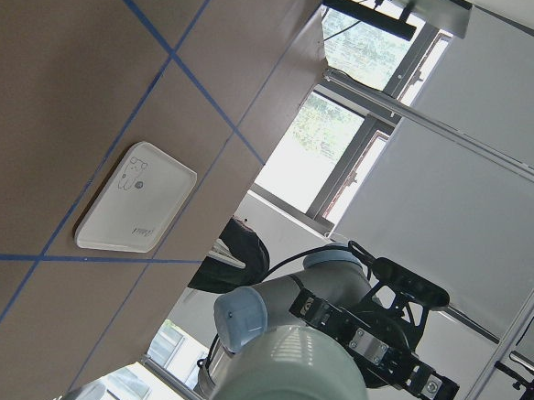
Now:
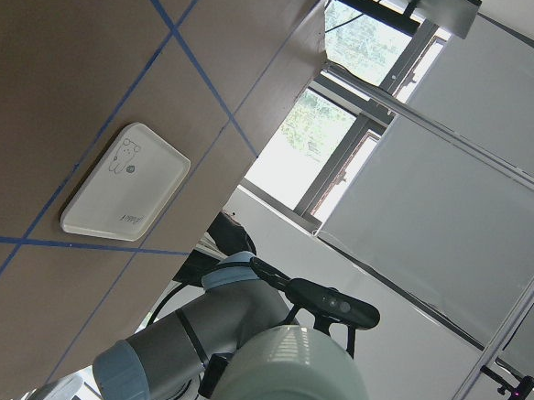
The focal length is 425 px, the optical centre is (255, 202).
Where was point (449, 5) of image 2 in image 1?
[442, 10]
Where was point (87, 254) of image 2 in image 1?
[102, 267]
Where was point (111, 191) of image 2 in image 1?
[121, 207]
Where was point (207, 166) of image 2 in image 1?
[214, 176]
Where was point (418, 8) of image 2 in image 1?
[413, 13]
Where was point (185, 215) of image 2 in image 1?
[195, 225]
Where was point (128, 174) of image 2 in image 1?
[137, 189]
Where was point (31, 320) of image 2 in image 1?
[52, 332]
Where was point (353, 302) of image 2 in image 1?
moved
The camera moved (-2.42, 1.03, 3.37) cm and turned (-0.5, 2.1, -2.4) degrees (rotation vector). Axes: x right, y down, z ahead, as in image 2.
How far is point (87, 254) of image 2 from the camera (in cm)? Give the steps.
Match in image 1: (102, 267)
Lens distortion: small
With the camera's turn undone = (102, 267) rotated by (0.5, -2.1, 2.4) degrees = (82, 257)
Disparity in x = 82 − 87 = -5 px, too small to triangulate
Estimated depth ≈ 84.2 cm
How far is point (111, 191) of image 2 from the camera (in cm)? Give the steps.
Match in image 1: (121, 207)
Lens distortion: small
With the camera's turn undone = (121, 207) rotated by (0.5, -2.1, 2.4) degrees = (104, 197)
Disparity in x = 104 − 111 = -7 px, too small to triangulate
Estimated depth ≈ 77.3 cm
